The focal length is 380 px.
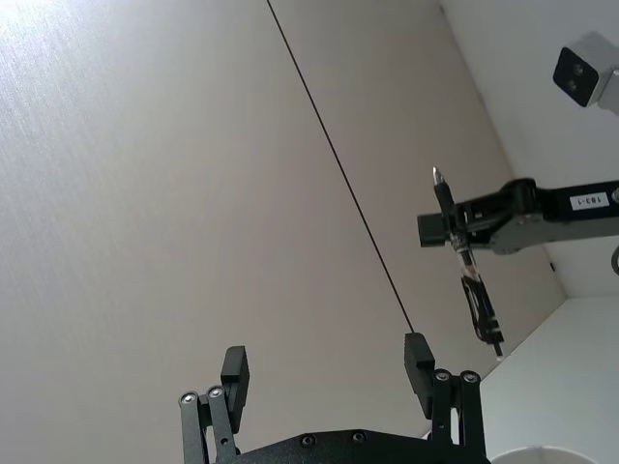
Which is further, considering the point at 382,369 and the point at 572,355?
the point at 572,355

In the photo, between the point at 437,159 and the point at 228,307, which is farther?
the point at 437,159

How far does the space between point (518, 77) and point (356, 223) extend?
1.548ft

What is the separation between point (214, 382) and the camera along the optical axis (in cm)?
42.6

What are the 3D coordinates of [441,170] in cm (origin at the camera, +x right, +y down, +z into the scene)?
(23.8, -10.3, 69.6)

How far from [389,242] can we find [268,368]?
0.874 ft

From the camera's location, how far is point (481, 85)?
0.803m

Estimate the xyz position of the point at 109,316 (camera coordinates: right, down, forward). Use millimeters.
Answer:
(-211, 94, 396)

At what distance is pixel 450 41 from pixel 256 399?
2.599 feet

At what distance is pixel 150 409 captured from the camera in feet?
1.281

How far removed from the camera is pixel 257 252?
49.1 cm

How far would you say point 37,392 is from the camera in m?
0.351

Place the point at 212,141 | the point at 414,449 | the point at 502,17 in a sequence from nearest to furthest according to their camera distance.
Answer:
1. the point at 414,449
2. the point at 212,141
3. the point at 502,17

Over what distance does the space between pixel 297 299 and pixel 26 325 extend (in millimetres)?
290

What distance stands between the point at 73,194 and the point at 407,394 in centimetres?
50.1

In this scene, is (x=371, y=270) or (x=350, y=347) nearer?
(x=350, y=347)

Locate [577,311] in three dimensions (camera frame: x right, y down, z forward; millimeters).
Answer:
(502, 160, 710)

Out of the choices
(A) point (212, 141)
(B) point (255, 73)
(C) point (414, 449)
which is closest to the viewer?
(C) point (414, 449)

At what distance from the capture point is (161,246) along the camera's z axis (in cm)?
43.8

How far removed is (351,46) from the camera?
2.185 feet

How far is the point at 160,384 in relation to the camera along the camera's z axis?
40.1 centimetres

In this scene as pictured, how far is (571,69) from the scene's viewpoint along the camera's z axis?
0.310 m
